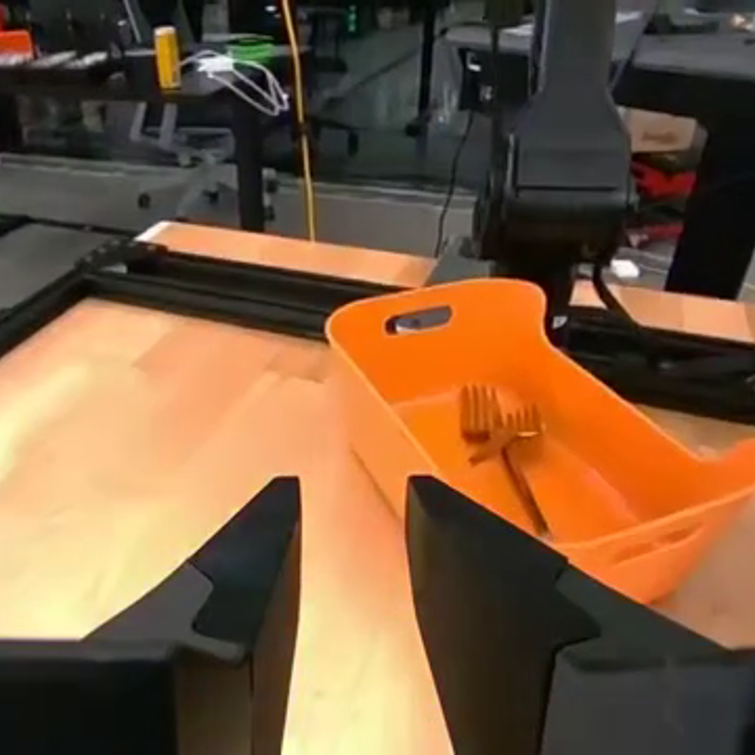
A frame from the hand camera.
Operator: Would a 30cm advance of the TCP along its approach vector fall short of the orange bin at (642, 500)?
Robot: No.
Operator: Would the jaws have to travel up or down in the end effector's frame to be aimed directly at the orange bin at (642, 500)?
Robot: Down.
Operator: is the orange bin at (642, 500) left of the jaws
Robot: No.
